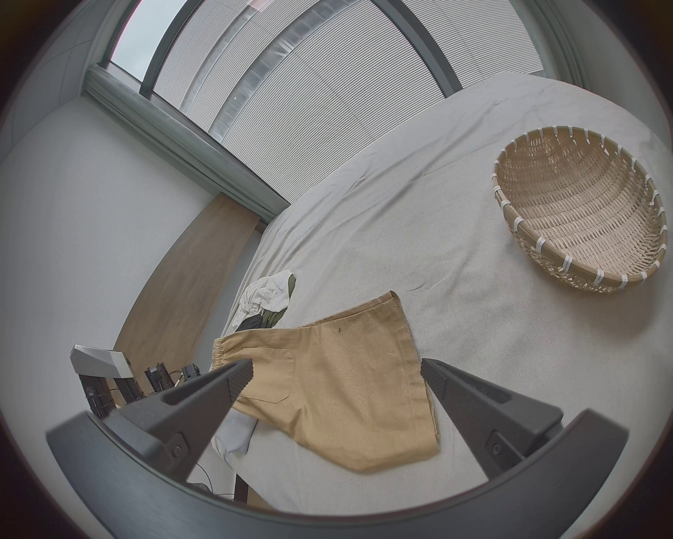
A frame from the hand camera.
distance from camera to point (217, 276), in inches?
39.2 in from the camera.
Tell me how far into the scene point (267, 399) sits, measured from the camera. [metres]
I'd estimate 0.308 m.
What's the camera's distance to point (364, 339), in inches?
Roughly 11.7 in.
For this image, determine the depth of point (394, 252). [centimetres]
Looks like 35.7 cm.
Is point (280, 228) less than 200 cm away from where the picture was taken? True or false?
true
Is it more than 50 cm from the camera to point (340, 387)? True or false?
false
